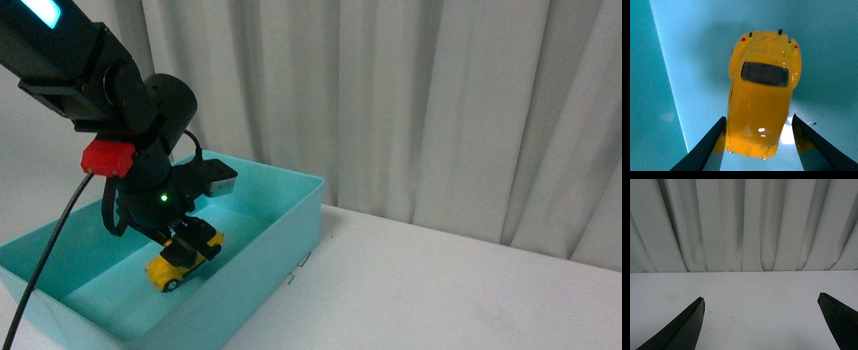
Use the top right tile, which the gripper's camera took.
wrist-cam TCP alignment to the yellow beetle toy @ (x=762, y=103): 0.1 in right; 0.8 in up.
